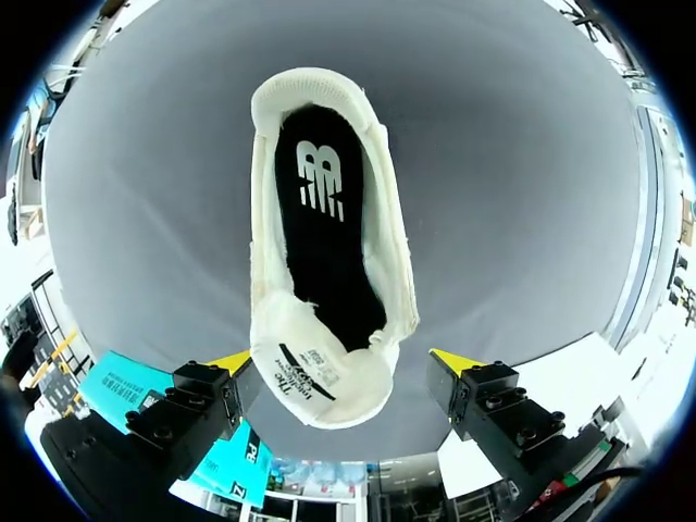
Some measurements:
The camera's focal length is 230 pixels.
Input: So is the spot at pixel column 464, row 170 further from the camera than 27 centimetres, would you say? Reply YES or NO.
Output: NO
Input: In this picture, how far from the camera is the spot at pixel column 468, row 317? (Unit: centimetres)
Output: 23.5 centimetres
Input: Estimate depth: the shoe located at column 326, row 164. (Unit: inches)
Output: 5.6 inches
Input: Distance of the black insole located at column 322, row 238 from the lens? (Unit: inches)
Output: 6.5 inches
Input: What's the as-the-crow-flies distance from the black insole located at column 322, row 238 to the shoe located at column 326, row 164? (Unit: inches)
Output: 2.1 inches
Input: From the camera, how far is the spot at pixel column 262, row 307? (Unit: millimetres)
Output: 96 millimetres
